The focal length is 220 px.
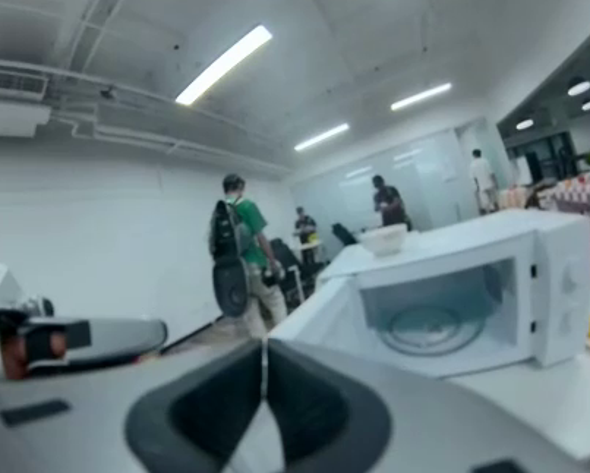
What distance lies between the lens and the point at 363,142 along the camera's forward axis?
16.609 feet

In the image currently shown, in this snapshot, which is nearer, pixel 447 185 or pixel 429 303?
pixel 429 303

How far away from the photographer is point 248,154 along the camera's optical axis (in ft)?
14.846

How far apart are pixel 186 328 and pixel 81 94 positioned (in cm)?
337.2

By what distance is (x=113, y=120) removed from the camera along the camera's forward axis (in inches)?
83.16

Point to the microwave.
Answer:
[478, 290]

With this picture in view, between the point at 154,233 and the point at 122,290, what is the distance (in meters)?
0.899

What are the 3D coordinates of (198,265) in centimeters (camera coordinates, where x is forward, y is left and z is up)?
(321.5, 150.4, -46.9)

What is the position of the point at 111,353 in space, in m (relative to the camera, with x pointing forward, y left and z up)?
(0.113, 0.126, -0.085)

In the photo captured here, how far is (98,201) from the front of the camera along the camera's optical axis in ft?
6.766

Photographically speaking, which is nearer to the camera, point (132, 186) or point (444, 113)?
point (132, 186)

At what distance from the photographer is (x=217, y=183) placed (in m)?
3.931

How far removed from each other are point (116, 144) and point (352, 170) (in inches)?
192.49

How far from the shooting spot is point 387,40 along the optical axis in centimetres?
287.7

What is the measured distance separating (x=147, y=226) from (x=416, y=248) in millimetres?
3135

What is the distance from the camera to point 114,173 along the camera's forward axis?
7.507ft

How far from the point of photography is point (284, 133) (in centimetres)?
521.1

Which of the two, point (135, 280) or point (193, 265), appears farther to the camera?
point (193, 265)
